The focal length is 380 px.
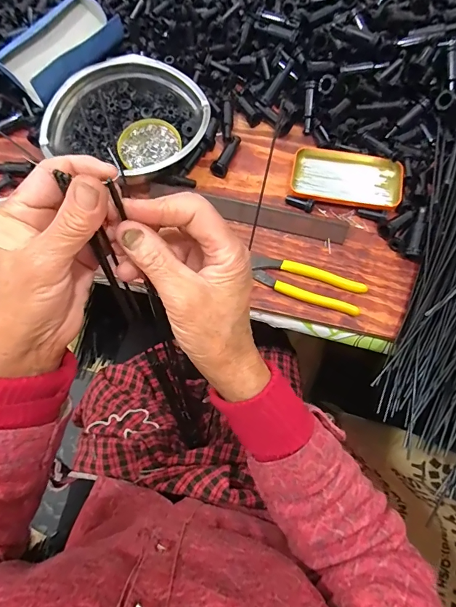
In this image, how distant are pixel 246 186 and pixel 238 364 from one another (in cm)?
35.0

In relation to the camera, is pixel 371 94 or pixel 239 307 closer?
pixel 239 307

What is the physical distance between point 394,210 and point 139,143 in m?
0.35

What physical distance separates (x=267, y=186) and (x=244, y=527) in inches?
17.06

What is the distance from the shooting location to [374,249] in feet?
1.64

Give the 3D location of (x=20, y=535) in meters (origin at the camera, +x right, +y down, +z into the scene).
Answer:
(-0.174, 0.196, 0.323)

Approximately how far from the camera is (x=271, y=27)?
560 millimetres

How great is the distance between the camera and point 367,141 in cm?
53.8

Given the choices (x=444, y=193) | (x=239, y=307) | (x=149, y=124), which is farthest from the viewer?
(x=149, y=124)

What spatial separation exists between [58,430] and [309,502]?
0.676 feet

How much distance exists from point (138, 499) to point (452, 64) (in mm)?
713

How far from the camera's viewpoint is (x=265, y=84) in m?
0.57

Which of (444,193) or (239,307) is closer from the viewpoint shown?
(239,307)

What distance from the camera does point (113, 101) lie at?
1.798 ft

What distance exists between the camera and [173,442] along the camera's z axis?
0.57 m

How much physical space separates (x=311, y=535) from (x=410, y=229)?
0.38 meters

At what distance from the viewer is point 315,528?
0.961ft

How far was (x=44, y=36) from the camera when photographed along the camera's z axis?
1.838ft

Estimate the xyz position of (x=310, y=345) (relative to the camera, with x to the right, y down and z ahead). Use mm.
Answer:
(254, 128, 1187)

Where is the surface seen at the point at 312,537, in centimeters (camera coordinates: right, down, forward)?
(6.5, 17.9, 29.4)

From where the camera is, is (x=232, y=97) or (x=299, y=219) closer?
(x=299, y=219)

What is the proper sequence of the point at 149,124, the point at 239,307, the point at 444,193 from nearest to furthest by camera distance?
the point at 239,307
the point at 444,193
the point at 149,124

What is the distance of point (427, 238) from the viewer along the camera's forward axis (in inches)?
18.83
